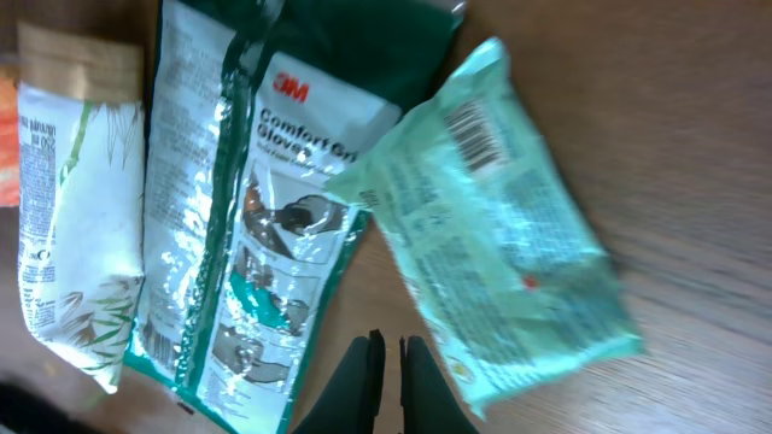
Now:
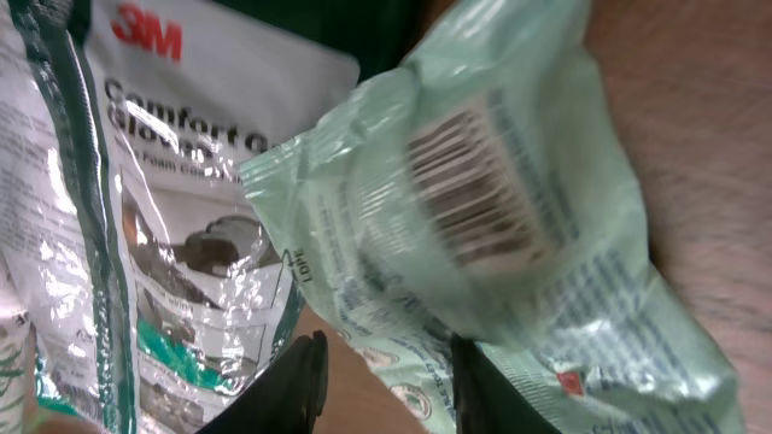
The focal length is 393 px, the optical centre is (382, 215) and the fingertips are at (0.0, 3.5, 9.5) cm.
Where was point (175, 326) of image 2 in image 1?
[261, 273]
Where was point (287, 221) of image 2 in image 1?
[364, 178]
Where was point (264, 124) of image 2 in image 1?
[344, 138]
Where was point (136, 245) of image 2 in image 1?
[249, 212]
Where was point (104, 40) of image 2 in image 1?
[267, 89]
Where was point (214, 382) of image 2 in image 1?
[276, 322]
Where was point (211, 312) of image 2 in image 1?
[288, 261]
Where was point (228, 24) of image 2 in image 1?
[333, 86]
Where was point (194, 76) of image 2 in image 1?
[310, 110]
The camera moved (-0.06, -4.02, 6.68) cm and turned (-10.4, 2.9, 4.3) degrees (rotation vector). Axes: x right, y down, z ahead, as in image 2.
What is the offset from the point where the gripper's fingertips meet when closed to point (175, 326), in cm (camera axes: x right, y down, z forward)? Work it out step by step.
Same point in image 1: (261, 273)
Lens distortion: small
Without the rotation = (261, 273) rotated by (10.4, -2.9, -4.3) degrees = (243, 211)
Disparity in y = 211 - 326 = -115 px
Pixels from centre = 211 - 215 = -4 px
Depth = (focal length · move down - pixels from centre · move ahead) / disparity = (393 · (-4.02) - (-4) · 6.68) / (-115) = (-1579.86 - (-26.72)) / (-115) = -1553.14 / (-115) = 13.5 cm
Right of the camera = (x - centre x) · depth / focal length = (175 - 382) · 13.5 / 393 = -7.1 cm
Down from the camera = (y - centre y) · depth / focal length = (326 - 215) · 13.5 / 393 = 3.8 cm
Offset = (right, down, depth) - fingertips = (-7.1, 3.8, 13.5) - (0.0, 3.5, 9.5) = (-7.1, 0.3, 4.0) cm
Is that point where the fingertips would close? no
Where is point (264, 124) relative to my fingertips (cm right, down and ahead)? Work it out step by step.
Same point in image 1: (344, 138)
Lens distortion: small
Without the rotation = (344, 138) rotated by (10.4, -2.9, -4.3) degrees = (312, 64)
Disparity in y = 64 - 124 = -60 px
Pixels from centre = 64 - 215 = -151 px
Depth = (focal length · move down - pixels from centre · move ahead) / disparity = (393 · (-4.02) - (-151) · 6.68) / (-60) = (-1579.86 - (-1008.68)) / (-60) = -571.18 / (-60) = 9.5 cm
Right of the camera = (x - centre x) · depth / focal length = (264 - 382) · 9.5 / 393 = -2.9 cm
Down from the camera = (y - centre y) · depth / focal length = (124 - 215) · 9.5 / 393 = -2.2 cm
Offset = (right, down, depth) - fingertips = (-2.9, -2.2, 9.5) - (0.0, 3.5, 9.5) = (-2.9, -5.7, 0.0) cm
Is that point where the fingertips would close? no
